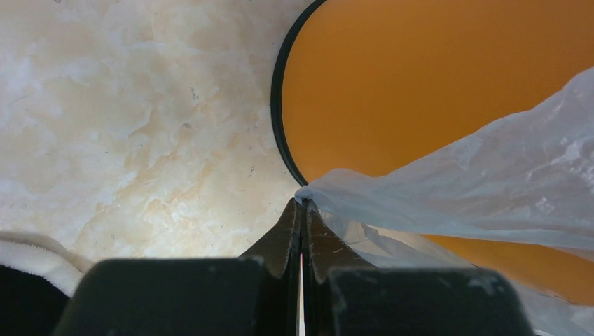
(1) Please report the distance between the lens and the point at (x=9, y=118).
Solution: 19 cm
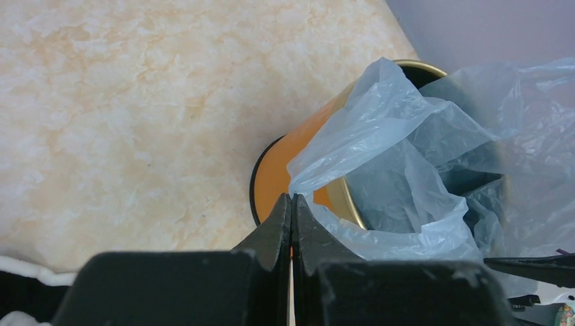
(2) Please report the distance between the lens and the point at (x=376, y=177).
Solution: 25 cm
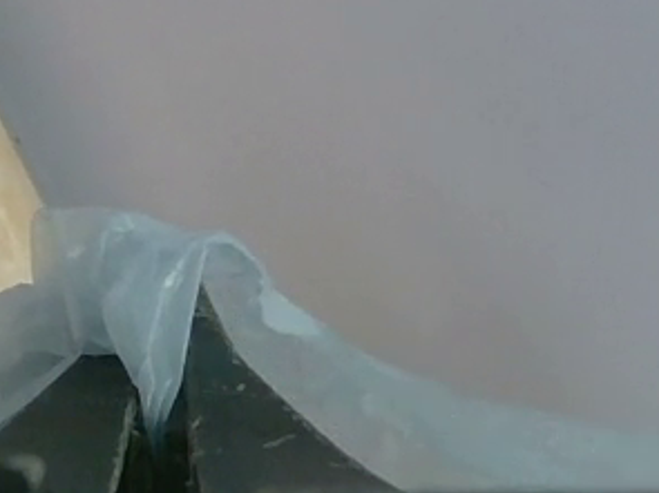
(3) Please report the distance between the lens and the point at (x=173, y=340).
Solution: 12 cm
